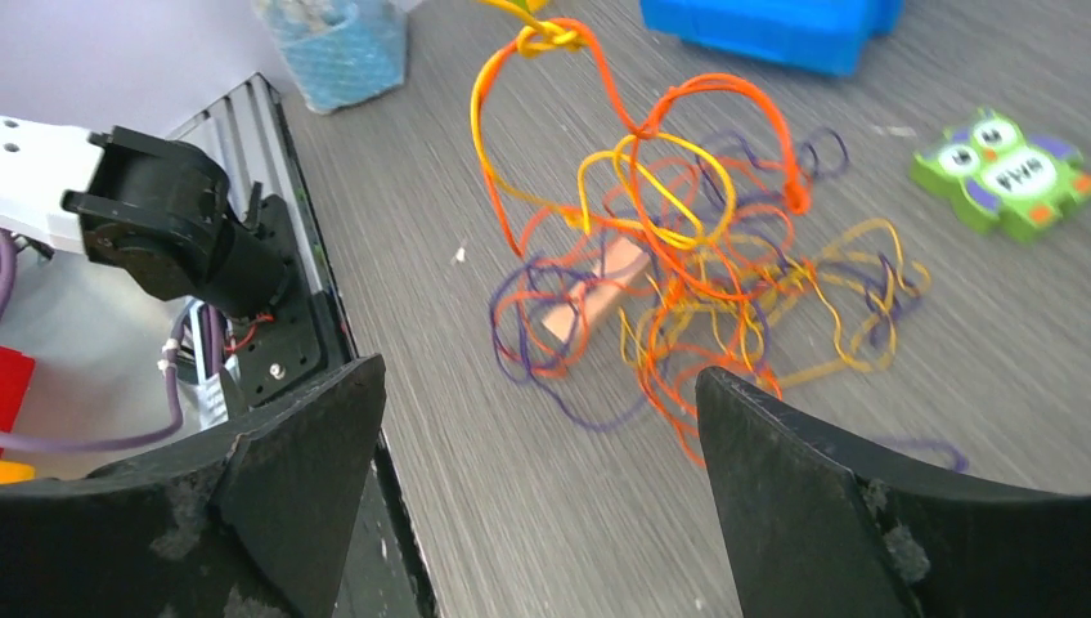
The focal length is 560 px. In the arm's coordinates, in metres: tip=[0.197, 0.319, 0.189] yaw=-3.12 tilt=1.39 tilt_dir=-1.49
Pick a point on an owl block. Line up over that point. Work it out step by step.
Owl block: pixel (1009, 177)
Where the gripper would land: (653, 493)
Error right in the image ≈ 0.201 m
Error up in the image ≈ 0.139 m
Image right, in the arm's axes = (cos(yaw), sin(yaw)) = (cos(-3.12), sin(-3.12)) = (-1.000, -0.022)
Image up, in the arm's axes = (-sin(yaw), cos(yaw)) = (0.022, -1.000)
Move = error right × image right + error up × image up = 0.201 × (-1.000, -0.022) + 0.139 × (0.022, -1.000) = (-0.198, -0.143) m
Target = tip + move = (0.197, 0.319) + (-0.198, -0.143) = (-0.001, 0.176) m
Length of the move = √((-0.198)² + (-0.143)²) = 0.244 m
Lined up before moving (within 0.02 m)? 0.244 ≥ 0.02, so no
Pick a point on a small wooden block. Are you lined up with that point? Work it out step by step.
Small wooden block: pixel (627, 260)
Where the gripper would land: (653, 493)
Error right in the image ≈ 0.000 m
Error up in the image ≈ 0.135 m
Image right, in the arm's axes = (cos(yaw), sin(yaw)) = (cos(-3.12), sin(-3.12)) = (-1.000, -0.022)
Image up, in the arm's axes = (-sin(yaw), cos(yaw)) = (0.022, -1.000)
Move = error right × image right + error up × image up = 0.000 × (-1.000, -0.022) + 0.135 × (0.022, -1.000) = (0.003, -0.135) m
Target = tip + move = (0.197, 0.319) + (0.003, -0.135) = (0.200, 0.184) m
Length of the move = √(0.003² + (-0.135)²) = 0.135 m
Lined up (within 0.02 m)? 0.135 ≥ 0.02, so no
